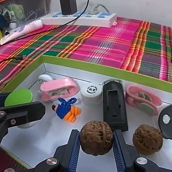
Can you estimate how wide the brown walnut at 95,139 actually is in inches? approx. 1.0 inches
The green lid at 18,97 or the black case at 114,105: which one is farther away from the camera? the black case
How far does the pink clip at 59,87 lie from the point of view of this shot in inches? approx. 6.8 inches
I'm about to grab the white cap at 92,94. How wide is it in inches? approx. 1.0 inches
